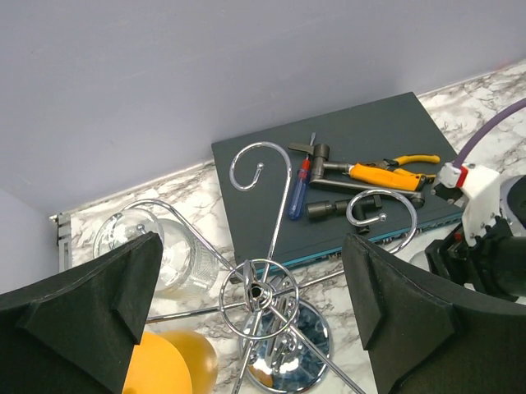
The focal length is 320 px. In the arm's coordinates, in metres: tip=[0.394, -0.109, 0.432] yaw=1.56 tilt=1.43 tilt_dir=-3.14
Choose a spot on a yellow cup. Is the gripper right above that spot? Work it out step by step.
Yellow cup: at (156, 373)
Where the gripper would land: (266, 294)
Offset right in the image ≈ -0.066 m
Offset up in the image ≈ -0.049 m
Image right, in the arm's axes = (cos(yaw), sin(yaw)) = (cos(1.56), sin(1.56)) = (0.011, 1.000)
Image up, in the arm's axes = (-sin(yaw), cos(yaw)) = (-1.000, 0.011)
Move = offset right · image right + offset up · image up = -0.066 · (0.011, 1.000) + (-0.049) · (-1.000, 0.011) = (0.048, -0.067) m
Goal = tip + move = (0.394, -0.109) + (0.048, -0.067) = (0.442, -0.176) m
Distance to move = √(0.048² + (-0.067)²) = 0.082 m
Lined up (within 0.02 m)? 0.082 ≥ 0.02, so no
